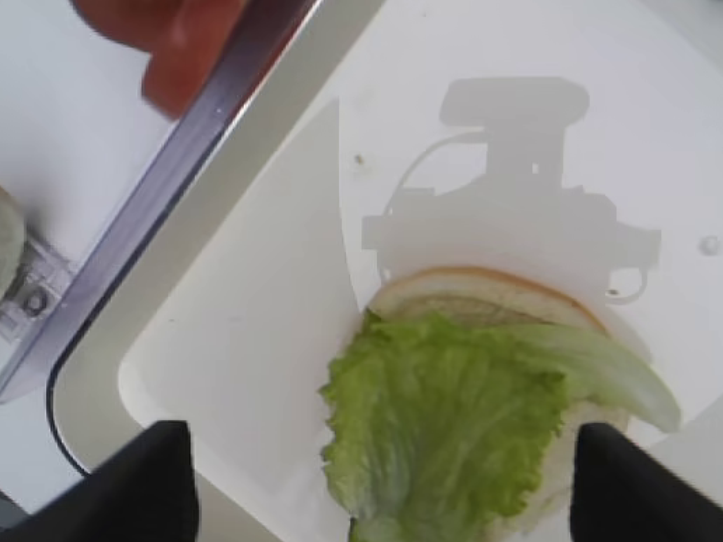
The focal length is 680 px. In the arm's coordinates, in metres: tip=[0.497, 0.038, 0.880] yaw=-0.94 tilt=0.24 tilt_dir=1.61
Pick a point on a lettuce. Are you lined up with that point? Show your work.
Lettuce: pixel (443, 440)
Spot straight below the gripper: (429, 355)
Gap right in the image ≈ 0.004 m
Gap up in the image ≈ -0.023 m
Image right, in the arm's axes = (cos(yaw), sin(yaw)) = (cos(-0.94), sin(-0.94)) = (0.590, -0.808)
Image up, in the arm's axes = (-sin(yaw), cos(yaw)) = (0.808, 0.590)
Move = gap right · image right + gap up · image up = 0.004 · (0.590, -0.808) + (-0.023) · (0.808, 0.590) = (-0.016, -0.017) m
Target = tip + move = (0.497, 0.038) + (-0.016, -0.017) = (0.481, 0.021) m
Length of the move = √((-0.016)² + (-0.017)²) = 0.023 m
Lined up (within 0.02 m)? 0.023 ≥ 0.02, so no
